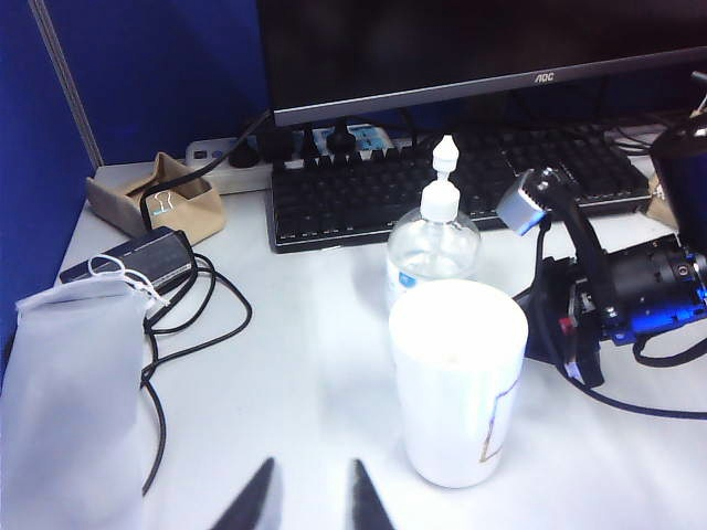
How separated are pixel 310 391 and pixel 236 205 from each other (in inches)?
11.79

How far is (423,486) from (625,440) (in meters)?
0.159

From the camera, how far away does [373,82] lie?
50.9cm

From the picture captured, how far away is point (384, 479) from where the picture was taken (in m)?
0.361

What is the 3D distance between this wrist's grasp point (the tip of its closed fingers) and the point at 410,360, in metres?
0.192

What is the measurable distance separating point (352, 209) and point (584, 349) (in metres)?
0.308

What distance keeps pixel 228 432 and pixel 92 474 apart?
0.094 m

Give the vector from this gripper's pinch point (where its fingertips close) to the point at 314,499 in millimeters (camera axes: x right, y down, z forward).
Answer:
(-25, 125, 256)

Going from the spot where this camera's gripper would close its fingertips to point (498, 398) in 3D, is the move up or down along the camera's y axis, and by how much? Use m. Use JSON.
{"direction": "down", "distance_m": 0.039}

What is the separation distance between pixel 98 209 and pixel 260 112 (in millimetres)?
244

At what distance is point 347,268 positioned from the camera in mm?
536

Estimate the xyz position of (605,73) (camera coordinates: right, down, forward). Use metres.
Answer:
(0.287, -0.228, 0.596)

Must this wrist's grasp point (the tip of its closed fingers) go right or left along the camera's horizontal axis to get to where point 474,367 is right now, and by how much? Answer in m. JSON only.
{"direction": "right", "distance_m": 0.069}

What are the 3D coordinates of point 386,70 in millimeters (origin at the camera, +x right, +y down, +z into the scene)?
(23, -197, 505)

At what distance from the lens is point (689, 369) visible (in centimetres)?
43.0

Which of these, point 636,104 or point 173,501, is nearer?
point 173,501

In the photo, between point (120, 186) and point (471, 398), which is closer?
point (471, 398)

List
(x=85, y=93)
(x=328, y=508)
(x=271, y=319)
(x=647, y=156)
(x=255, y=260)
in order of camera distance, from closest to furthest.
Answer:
(x=328, y=508)
(x=271, y=319)
(x=255, y=260)
(x=85, y=93)
(x=647, y=156)

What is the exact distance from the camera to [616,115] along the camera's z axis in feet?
2.536

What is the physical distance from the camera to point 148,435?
1.280 feet

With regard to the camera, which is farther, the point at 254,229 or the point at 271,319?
the point at 254,229

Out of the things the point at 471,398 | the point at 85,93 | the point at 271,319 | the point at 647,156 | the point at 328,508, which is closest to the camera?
the point at 471,398

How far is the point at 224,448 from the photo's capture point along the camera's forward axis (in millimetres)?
381

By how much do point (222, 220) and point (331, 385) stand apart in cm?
26.7

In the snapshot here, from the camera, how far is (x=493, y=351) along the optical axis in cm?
27.5

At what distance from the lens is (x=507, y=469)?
0.365m

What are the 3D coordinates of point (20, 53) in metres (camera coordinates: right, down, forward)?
(-0.345, -0.215, 0.504)
